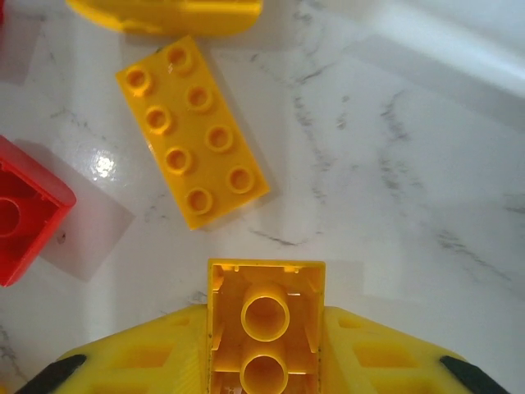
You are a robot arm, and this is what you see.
grip width for the long yellow lego at (192, 133): 0.030 metres
est. length of the long yellow lego at (192, 133): 0.062 metres
the long yellow lego at (192, 133) depth value: 0.112 metres
